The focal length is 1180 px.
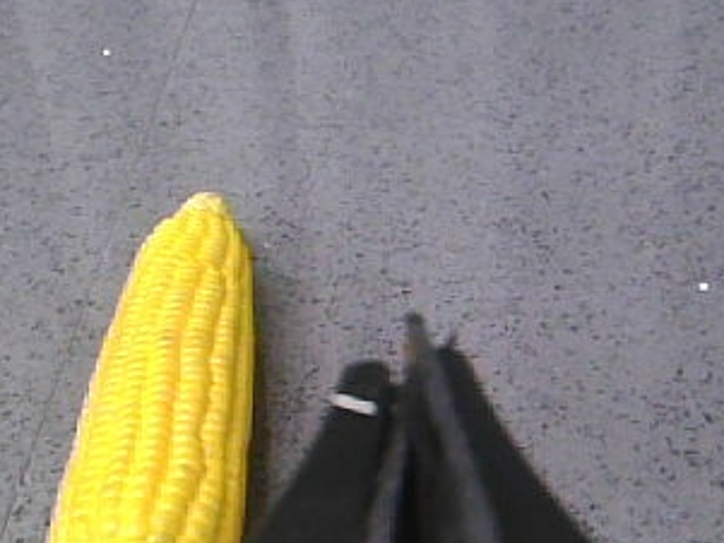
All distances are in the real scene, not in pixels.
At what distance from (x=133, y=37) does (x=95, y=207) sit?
150 mm

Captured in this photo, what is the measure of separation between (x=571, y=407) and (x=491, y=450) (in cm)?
30.1

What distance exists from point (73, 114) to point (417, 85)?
162 millimetres

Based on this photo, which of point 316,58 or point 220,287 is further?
point 316,58

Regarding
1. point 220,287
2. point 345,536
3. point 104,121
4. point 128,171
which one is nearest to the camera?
point 345,536

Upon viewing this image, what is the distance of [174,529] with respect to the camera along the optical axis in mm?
310

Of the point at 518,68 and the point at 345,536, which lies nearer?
the point at 345,536

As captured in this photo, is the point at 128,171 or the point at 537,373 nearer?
the point at 537,373

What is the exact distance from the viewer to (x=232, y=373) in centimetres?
35.8

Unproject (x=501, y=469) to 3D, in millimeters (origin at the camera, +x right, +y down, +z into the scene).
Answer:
(11, 15, 92)

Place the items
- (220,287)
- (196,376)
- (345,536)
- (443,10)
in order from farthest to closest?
1. (443,10)
2. (220,287)
3. (196,376)
4. (345,536)

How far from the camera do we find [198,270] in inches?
15.25

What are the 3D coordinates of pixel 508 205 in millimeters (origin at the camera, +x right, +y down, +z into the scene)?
(59, -27, 477)

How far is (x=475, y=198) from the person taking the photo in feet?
1.577

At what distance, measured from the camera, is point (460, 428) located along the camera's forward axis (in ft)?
0.322

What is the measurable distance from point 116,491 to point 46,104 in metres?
0.292

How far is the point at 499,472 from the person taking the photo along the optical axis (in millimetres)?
92

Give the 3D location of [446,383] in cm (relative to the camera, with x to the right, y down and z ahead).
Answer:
(0.8, 1.0, 10.8)

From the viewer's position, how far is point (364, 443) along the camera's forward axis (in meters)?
0.097

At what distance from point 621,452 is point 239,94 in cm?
26.8

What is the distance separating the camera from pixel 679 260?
0.443m

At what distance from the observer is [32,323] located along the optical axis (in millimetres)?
439

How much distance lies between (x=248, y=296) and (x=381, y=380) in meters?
0.284
